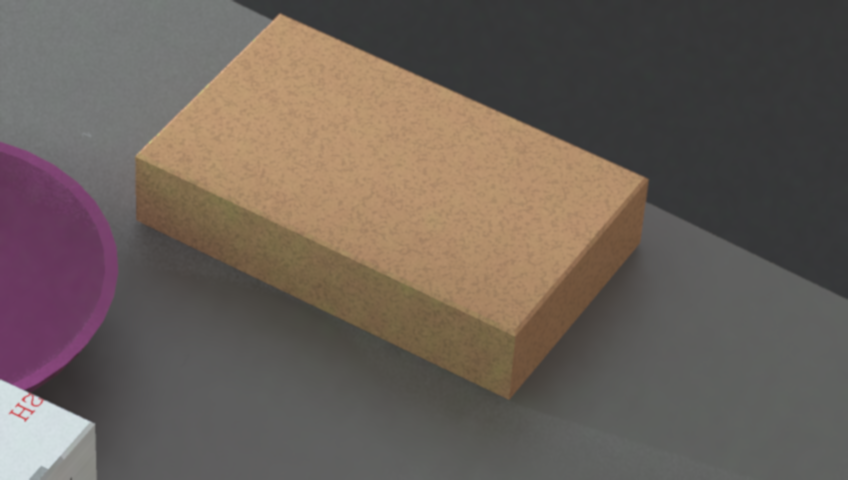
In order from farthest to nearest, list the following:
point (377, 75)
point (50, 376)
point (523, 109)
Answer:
point (523, 109) → point (377, 75) → point (50, 376)

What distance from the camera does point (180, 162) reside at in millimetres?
821

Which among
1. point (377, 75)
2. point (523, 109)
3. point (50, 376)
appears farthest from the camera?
point (523, 109)

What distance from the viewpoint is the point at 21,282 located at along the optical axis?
0.82m

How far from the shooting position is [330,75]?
84.6 cm

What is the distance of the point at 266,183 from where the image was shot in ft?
2.68

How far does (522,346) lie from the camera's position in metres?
0.80

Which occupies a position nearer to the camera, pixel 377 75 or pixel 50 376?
pixel 50 376

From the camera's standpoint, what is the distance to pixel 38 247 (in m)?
0.82

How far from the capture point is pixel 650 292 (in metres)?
0.83

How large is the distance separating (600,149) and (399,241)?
144.3 cm

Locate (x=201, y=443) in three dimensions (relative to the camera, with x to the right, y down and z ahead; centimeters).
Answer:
(-5.1, 4.6, 78.9)

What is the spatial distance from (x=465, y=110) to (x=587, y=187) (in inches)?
1.51

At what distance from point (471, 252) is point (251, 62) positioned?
0.08 metres

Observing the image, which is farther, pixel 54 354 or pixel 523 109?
pixel 523 109

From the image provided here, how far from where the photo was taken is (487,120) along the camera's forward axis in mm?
837

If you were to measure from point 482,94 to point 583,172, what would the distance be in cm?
145.2

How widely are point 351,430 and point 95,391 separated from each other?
6.0 centimetres

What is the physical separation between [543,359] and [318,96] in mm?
87

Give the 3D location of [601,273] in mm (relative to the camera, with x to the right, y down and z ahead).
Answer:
(42, 8, 824)

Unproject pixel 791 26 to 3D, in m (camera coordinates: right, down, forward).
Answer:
(0.248, -0.144, 2.339)

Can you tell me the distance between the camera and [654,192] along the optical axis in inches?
87.27
